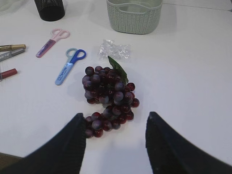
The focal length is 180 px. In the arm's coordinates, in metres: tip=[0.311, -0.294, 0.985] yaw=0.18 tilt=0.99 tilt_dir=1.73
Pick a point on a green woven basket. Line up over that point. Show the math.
Green woven basket: at (134, 14)
Going straight down, the gripper lands at: (108, 164)
Error right in the picture ≈ 0.064 m
Error up in the picture ≈ 0.347 m
Picture right, in the arm's axes = (cos(yaw), sin(yaw)) = (cos(0.18), sin(0.18)) = (0.984, 0.179)
Picture up, in the arm's axes = (-sin(yaw), cos(yaw)) = (-0.179, 0.984)
Move = error right × picture right + error up × picture up = 0.064 × (0.984, 0.179) + 0.347 × (-0.179, 0.984) = (0.001, 0.353) m
Goal = tip + move = (0.311, -0.294) + (0.001, 0.353) = (0.312, 0.059) m
Distance to move = √(0.001² + 0.353²) = 0.353 m
Lined up already (within 0.02 m)? 0.353 ≥ 0.02, so no
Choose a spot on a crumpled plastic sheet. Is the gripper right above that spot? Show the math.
Crumpled plastic sheet: at (115, 49)
Going straight down, the gripper lands at: (108, 164)
Error right in the picture ≈ 0.016 m
Error up in the picture ≈ 0.290 m
Picture right, in the arm's axes = (cos(yaw), sin(yaw)) = (cos(0.18), sin(0.18)) = (0.984, 0.179)
Picture up, in the arm's axes = (-sin(yaw), cos(yaw)) = (-0.179, 0.984)
Move = error right × picture right + error up × picture up = 0.016 × (0.984, 0.179) + 0.290 × (-0.179, 0.984) = (-0.036, 0.288) m
Goal = tip + move = (0.311, -0.294) + (-0.036, 0.288) = (0.275, -0.006) m
Distance to move = √((-0.036)² + 0.288²) = 0.290 m
Lined up (within 0.02 m)? 0.290 ≥ 0.02, so no
